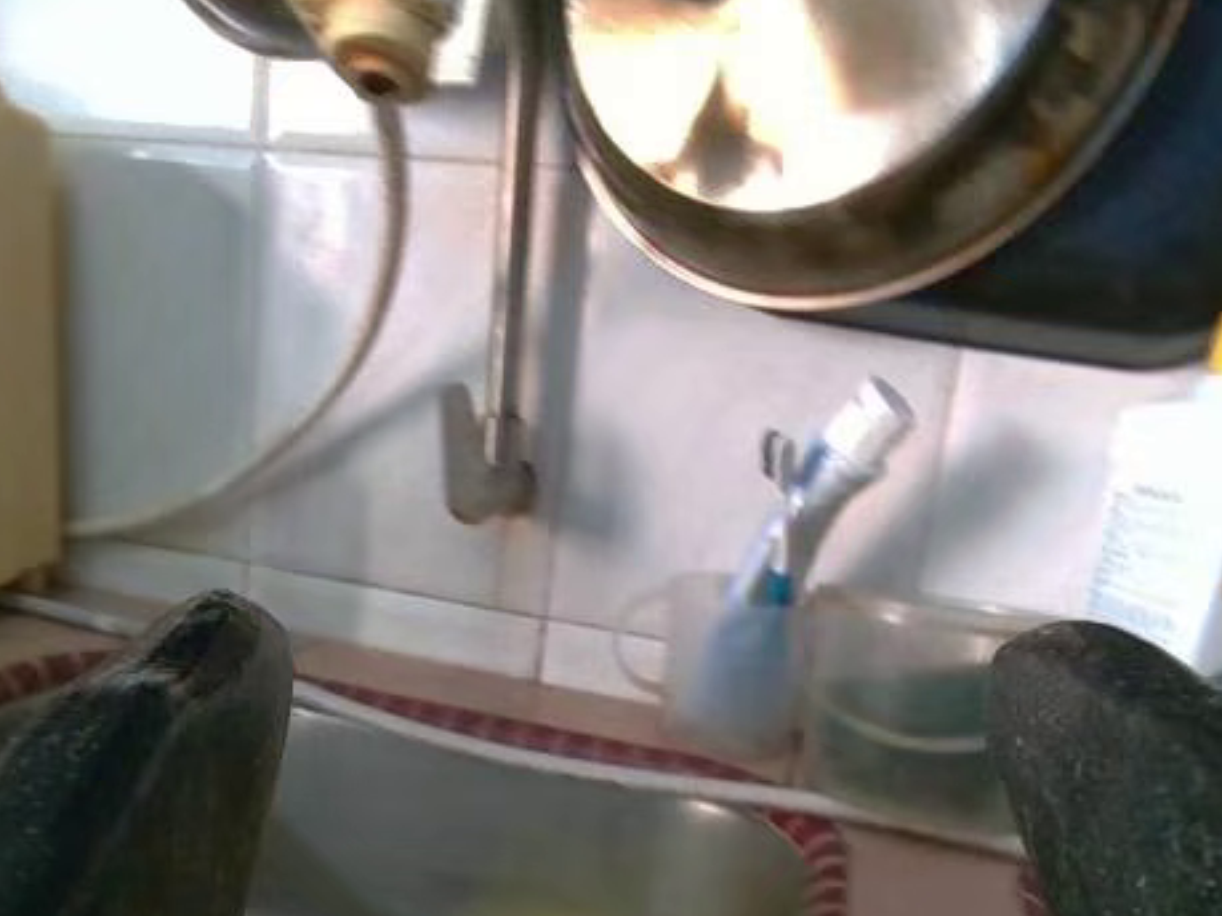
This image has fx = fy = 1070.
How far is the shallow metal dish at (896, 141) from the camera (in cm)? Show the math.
Physical span ~ 22.6 cm
Opposite edges: (579, 141), (1103, 141)
Span in the image = 1103 - 579 = 524 px
Depth = focal length * physical span / span in the image = 1070 * 22.6 / 524 = 46.1 cm
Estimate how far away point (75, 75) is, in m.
0.619
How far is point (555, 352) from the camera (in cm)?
56.9
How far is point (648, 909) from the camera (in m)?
0.518
